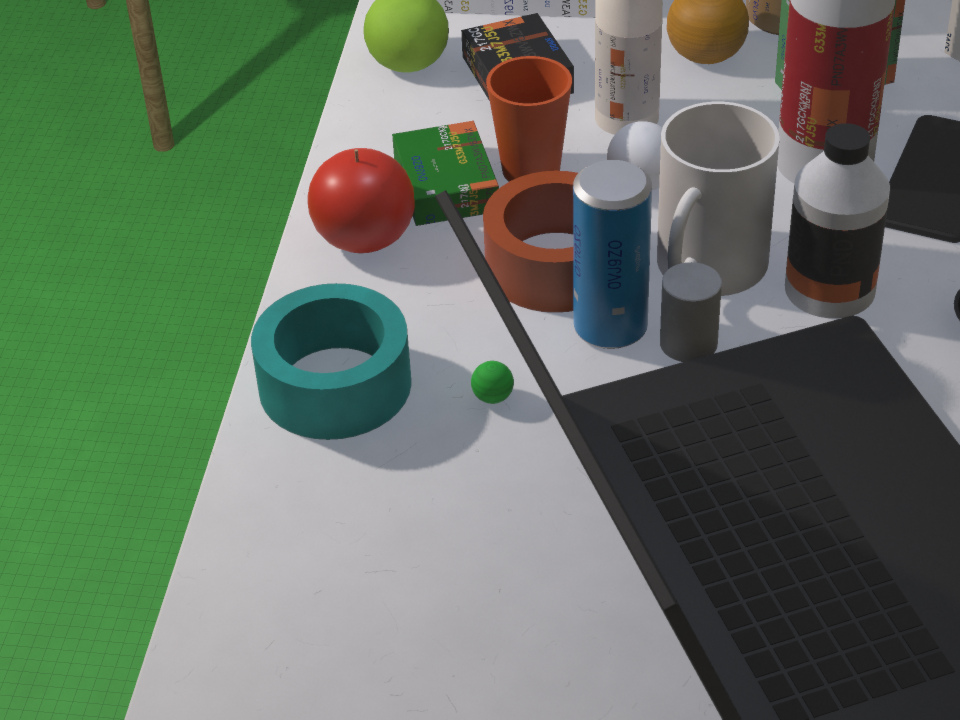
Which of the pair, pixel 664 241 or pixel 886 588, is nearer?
pixel 886 588

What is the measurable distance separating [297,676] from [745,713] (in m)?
0.270

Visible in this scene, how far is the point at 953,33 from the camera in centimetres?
160.2

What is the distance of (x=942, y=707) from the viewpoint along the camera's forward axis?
3.683 ft

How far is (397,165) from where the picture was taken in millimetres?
1434

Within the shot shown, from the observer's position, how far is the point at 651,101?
1.539 meters

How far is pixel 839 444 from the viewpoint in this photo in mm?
1279

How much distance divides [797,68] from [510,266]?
0.265m

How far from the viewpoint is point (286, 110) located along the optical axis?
2635 mm

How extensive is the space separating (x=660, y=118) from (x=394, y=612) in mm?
547

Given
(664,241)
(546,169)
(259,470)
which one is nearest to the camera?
(259,470)

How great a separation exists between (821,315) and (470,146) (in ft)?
1.019

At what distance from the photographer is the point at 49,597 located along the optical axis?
2019mm

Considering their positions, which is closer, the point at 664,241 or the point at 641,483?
the point at 641,483

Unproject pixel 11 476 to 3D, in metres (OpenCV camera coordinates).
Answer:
(-0.521, 0.130, 2.149)

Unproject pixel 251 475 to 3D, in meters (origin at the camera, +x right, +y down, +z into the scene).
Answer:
(-0.153, 0.077, 1.295)

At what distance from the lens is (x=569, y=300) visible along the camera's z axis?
1395mm
